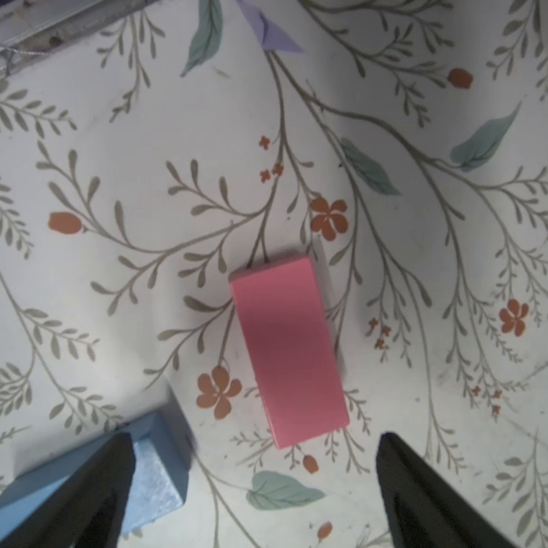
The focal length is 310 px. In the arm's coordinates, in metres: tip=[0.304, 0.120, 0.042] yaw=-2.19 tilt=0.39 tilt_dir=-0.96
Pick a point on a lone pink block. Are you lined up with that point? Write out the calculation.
Lone pink block: pixel (288, 350)
Spot straight below the gripper: (245, 401)
Offset right in the image ≈ 0.013 m
Offset up in the image ≈ 0.024 m
Image right, in the arm's axes = (cos(yaw), sin(yaw)) = (cos(-2.19), sin(-2.19)) = (-0.580, -0.814)
Image up, in the arm's axes = (-sin(yaw), cos(yaw)) = (0.814, -0.580)
Move = offset right · image right + offset up · image up = 0.013 · (-0.580, -0.814) + 0.024 · (0.814, -0.580) = (0.012, -0.025) m
New position = tip + move = (0.304, 0.120) + (0.012, -0.025) = (0.316, 0.095) m
Length of the move = √(0.012² + (-0.025)²) = 0.028 m
Lined up (within 0.02 m)? 0.028 ≥ 0.02, so no
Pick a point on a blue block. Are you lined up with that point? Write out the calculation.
Blue block: pixel (157, 469)
Spot straight below the gripper: (245, 401)
Offset right in the image ≈ -0.032 m
Offset up in the image ≈ -0.013 m
Image right, in the arm's axes = (cos(yaw), sin(yaw)) = (cos(-2.19), sin(-2.19)) = (-0.580, -0.814)
Image up, in the arm's axes = (-sin(yaw), cos(yaw)) = (0.814, -0.580)
Move = offset right · image right + offset up · image up = -0.032 · (-0.580, -0.814) + (-0.013) · (0.814, -0.580) = (0.008, 0.034) m
New position = tip + move = (0.304, 0.120) + (0.008, 0.034) = (0.312, 0.154) m
Length of the move = √(0.008² + 0.034²) = 0.035 m
Lined up (within 0.02 m)? 0.035 ≥ 0.02, so no
